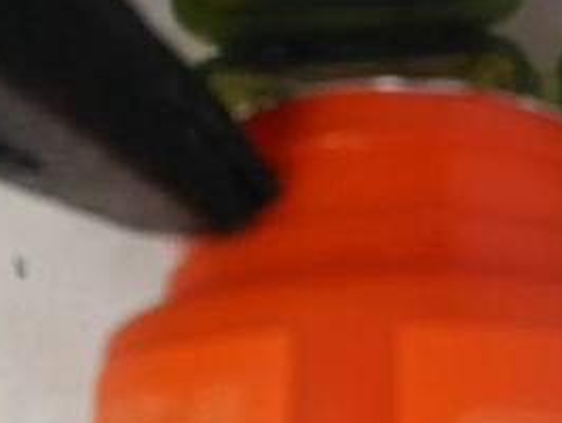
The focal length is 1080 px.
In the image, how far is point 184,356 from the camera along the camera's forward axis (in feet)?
0.239

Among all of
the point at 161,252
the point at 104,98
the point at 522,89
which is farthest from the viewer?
the point at 161,252

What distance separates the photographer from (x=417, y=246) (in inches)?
2.89

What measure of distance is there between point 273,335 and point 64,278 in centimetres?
7.9

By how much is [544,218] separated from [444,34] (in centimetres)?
4.6

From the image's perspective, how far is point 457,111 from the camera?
7.9 centimetres

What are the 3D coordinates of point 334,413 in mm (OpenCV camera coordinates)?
(3, 13, 66)

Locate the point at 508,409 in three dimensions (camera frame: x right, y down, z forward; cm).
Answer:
(1.4, 1.2, 6.5)

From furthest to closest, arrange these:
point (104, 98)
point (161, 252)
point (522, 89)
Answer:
point (161, 252), point (522, 89), point (104, 98)

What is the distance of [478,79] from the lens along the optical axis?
11.6 cm

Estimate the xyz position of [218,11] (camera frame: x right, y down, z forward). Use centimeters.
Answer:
(-0.7, -2.2, 11.8)

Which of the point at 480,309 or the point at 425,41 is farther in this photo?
the point at 425,41

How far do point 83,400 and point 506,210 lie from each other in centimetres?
8.3

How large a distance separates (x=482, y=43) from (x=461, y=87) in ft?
0.135

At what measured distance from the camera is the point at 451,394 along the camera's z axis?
6.6cm

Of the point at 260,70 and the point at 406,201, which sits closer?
the point at 406,201

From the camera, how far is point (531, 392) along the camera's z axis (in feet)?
0.217

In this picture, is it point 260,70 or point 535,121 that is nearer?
point 535,121

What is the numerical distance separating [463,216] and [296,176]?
0.013 metres

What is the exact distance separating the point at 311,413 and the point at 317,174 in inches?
0.76

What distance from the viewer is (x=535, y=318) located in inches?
2.69

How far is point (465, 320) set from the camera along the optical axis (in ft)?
0.221

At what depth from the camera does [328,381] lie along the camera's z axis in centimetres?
6.7
